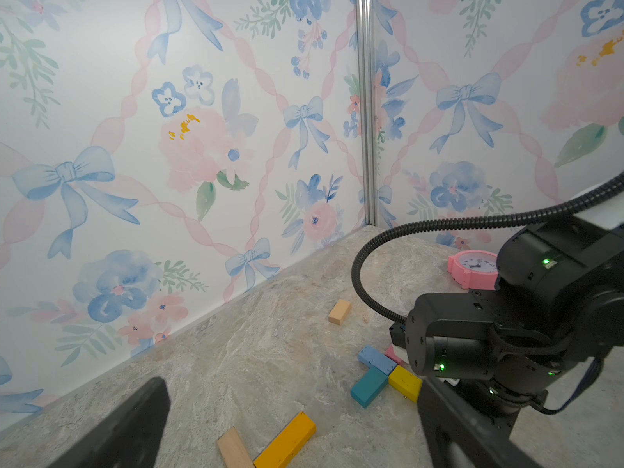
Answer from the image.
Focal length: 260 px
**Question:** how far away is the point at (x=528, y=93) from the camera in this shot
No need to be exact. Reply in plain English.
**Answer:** The point at (x=528, y=93) lies at roughly 0.59 m from the camera.

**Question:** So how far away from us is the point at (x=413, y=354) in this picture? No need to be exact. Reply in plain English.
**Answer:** From the viewpoint of this photo, the point at (x=413, y=354) is 0.26 m away.

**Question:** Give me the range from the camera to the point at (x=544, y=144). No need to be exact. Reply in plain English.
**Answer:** Looking through the camera, the point at (x=544, y=144) is about 0.59 m away.

